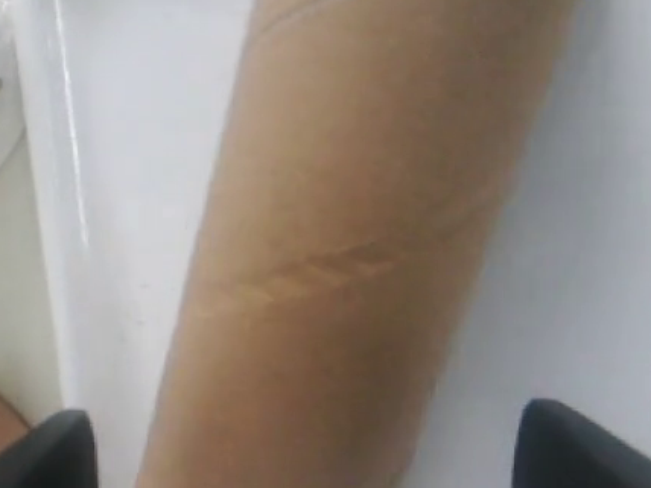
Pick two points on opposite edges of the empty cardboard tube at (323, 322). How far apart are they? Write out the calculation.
Physical span ≈ 4.5 cm
Edges: (186, 289), (446, 352)
Span in the image = √((446 − 186)² + (352 − 289)²) = 268 px
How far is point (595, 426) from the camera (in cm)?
10.8
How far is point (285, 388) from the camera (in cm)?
11.5
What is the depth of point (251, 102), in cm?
11.4
